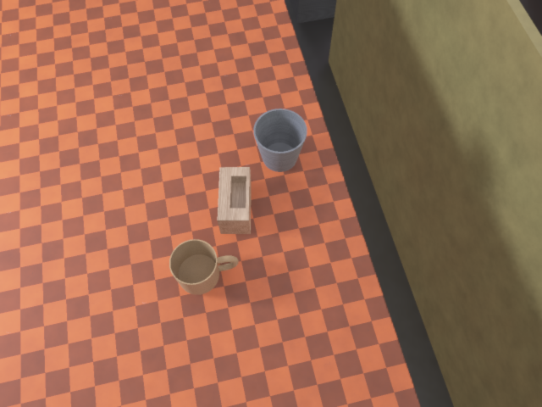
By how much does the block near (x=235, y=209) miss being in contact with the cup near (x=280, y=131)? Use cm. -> about 3.3 centimetres
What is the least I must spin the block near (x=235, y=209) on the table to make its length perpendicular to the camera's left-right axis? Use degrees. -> about 1 degree
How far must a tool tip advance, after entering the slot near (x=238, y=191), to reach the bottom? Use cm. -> about 2.3 centimetres
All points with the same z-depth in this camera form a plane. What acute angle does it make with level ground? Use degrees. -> about 26 degrees
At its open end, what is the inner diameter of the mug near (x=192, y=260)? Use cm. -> about 6.8 centimetres
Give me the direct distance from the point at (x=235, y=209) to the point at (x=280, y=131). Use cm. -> about 18.2 centimetres
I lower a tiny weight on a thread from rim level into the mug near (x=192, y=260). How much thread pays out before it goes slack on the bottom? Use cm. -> about 5.4 centimetres
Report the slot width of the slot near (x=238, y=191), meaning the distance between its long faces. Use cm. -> about 2.5 centimetres
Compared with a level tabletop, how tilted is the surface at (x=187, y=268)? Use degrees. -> about 0 degrees
